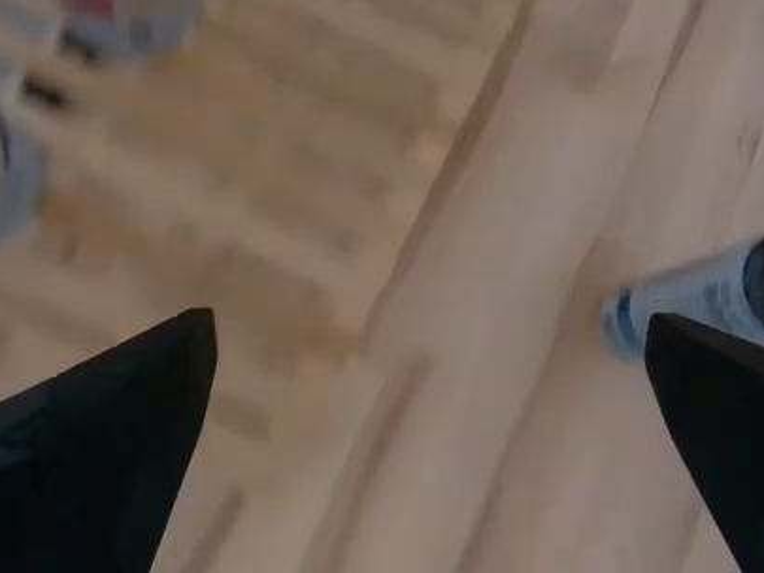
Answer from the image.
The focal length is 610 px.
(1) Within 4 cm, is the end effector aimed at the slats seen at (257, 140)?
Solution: Nope
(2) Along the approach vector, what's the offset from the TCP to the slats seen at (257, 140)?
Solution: About 168 mm along the axis.
